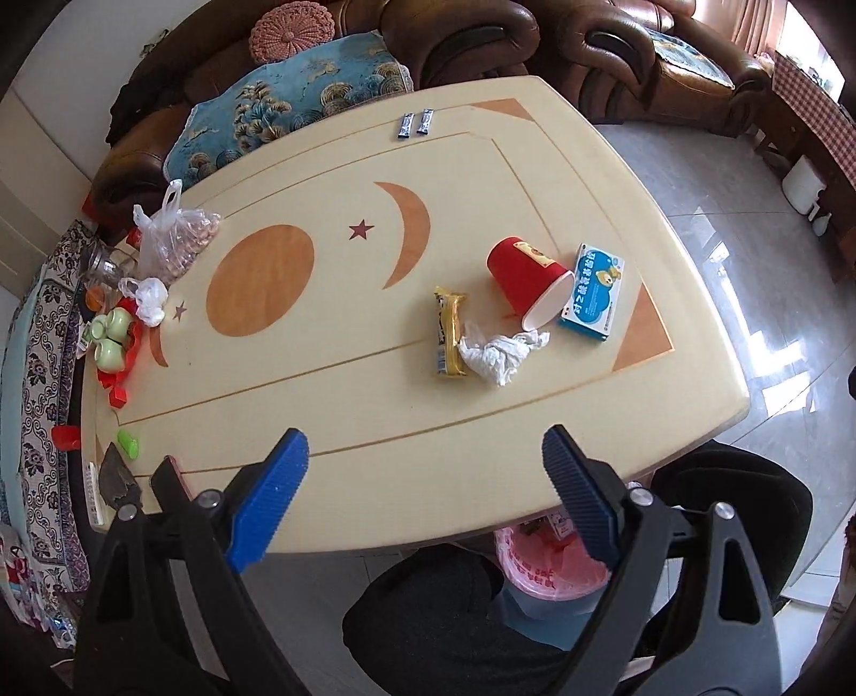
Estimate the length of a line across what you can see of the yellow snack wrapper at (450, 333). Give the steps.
Actual size ≈ 9.3 cm
Opposite edges: (449, 291), (451, 376)
Size in the image = sqrt((451 - 449)^2 + (376 - 291)^2) = 85 px
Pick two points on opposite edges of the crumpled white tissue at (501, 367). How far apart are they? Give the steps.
Actual size ≈ 5.1 cm
Opposite edges: (500, 386), (503, 336)
Size in the image = sqrt((503 - 500)^2 + (386 - 336)^2) = 50 px
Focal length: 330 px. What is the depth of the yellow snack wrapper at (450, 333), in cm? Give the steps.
Depth = focal length * actual size / size in the image = 330 * 9.3 / 85 = 36.1 cm
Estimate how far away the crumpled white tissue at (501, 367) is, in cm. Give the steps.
Depth = focal length * actual size / size in the image = 330 * 5.1 / 50 = 33.7 cm
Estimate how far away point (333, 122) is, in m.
0.564
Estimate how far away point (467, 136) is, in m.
0.486
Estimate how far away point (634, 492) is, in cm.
7.0
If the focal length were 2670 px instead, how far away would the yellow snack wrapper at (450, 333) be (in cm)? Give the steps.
Depth = focal length * actual size / size in the image = 2670 * 9.3 / 85 = 292.1 cm
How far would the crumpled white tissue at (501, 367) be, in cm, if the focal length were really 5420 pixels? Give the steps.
Depth = focal length * actual size / size in the image = 5420 * 5.1 / 50 = 552.8 cm
